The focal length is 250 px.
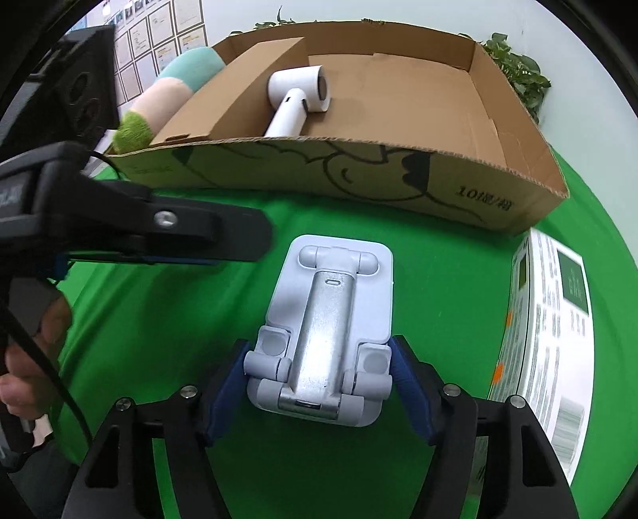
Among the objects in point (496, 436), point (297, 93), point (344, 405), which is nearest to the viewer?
point (496, 436)

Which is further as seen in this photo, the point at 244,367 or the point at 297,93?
the point at 297,93

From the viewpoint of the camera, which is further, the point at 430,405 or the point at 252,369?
the point at 252,369

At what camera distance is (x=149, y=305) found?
6.44 inches

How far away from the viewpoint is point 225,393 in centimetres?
7.7

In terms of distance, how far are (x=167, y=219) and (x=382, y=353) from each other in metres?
0.094

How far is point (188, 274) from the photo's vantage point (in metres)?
0.171

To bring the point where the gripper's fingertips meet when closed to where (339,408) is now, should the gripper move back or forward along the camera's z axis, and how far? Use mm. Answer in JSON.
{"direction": "back", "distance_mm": 43}

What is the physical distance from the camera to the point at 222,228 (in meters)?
0.076

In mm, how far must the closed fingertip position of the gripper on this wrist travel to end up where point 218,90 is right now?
289

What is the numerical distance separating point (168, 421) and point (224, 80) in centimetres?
33.5

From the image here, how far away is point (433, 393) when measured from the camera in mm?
70

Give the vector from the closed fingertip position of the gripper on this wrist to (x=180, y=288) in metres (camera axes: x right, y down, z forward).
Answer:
(-0.107, -0.031, 0.037)

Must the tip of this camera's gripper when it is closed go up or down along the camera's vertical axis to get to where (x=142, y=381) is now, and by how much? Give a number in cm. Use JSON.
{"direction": "down", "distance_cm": 3.6}

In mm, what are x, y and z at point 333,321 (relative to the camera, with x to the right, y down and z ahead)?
(5, 17, 102)

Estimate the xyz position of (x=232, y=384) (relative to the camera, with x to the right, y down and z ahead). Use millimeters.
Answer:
(-33, 38, 84)

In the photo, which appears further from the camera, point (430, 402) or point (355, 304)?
point (355, 304)

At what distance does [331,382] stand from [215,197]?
7.44 inches

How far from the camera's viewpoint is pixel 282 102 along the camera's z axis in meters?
0.202

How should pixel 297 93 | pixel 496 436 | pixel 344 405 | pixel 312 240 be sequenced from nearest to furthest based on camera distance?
pixel 496 436 → pixel 344 405 → pixel 312 240 → pixel 297 93

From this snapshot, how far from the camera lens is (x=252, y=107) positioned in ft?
0.685

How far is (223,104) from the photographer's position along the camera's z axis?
7.40 inches

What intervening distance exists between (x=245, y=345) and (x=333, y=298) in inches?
1.70

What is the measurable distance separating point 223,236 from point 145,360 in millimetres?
140

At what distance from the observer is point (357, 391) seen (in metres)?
0.091

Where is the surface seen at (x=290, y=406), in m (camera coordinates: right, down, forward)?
(-0.012, 0.048, 0.087)

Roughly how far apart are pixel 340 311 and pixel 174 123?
10.44 inches
